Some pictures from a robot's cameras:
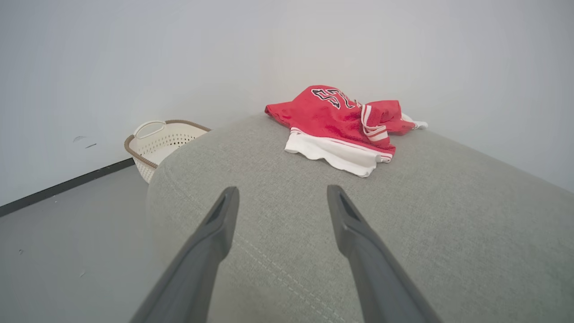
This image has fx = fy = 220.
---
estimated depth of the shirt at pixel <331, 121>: 38.4 cm.
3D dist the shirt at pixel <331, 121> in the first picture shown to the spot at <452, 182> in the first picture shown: 20.2 cm.
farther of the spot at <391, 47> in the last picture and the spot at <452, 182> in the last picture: The spot at <391, 47> in the last picture.
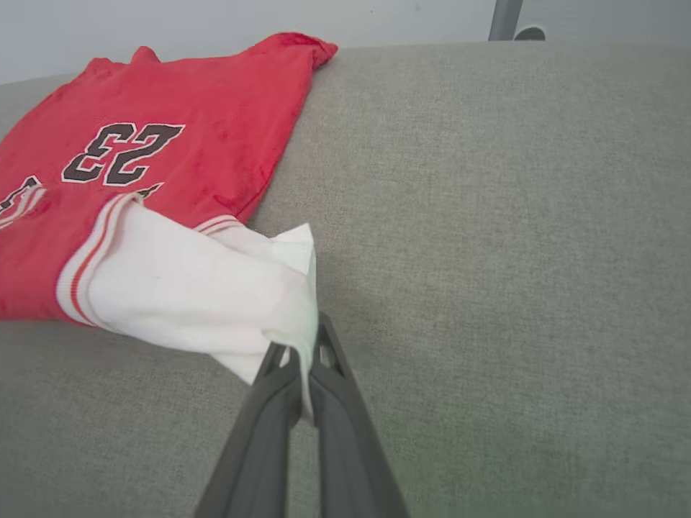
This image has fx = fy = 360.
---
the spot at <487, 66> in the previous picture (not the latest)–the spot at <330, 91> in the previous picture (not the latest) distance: 45.1 cm.
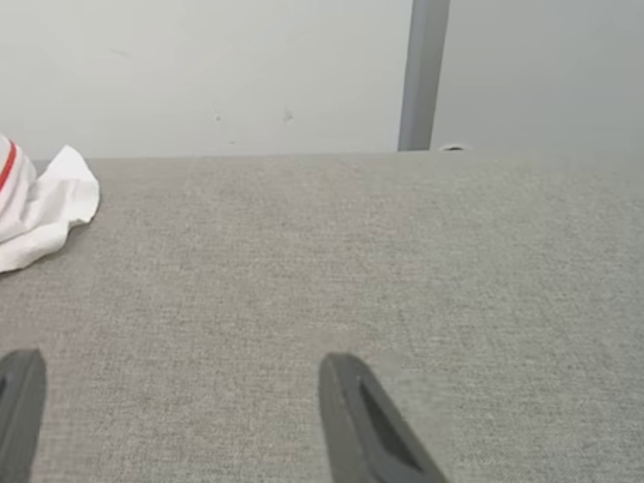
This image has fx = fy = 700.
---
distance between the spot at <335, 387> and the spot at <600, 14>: 63.5 cm.
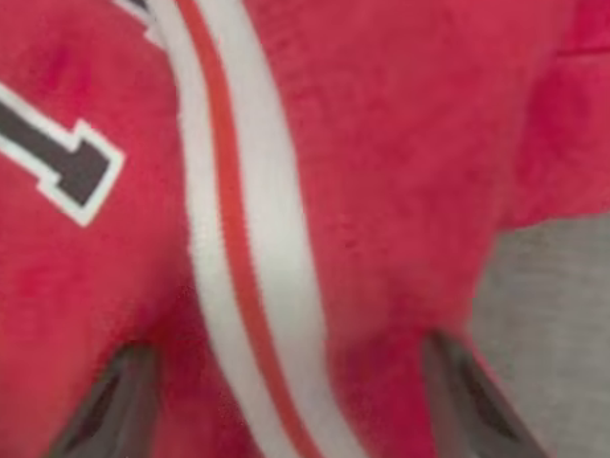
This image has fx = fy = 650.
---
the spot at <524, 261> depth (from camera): 14.5 cm.
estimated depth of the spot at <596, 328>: 14.1 cm.
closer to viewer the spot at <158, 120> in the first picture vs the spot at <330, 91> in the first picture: The spot at <330, 91> in the first picture.
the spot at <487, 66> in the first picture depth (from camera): 53.9 cm.
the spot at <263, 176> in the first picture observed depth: 30.8 cm.
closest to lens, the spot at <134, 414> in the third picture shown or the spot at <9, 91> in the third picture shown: The spot at <134, 414> in the third picture shown.
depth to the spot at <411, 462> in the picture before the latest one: 9.0 cm.
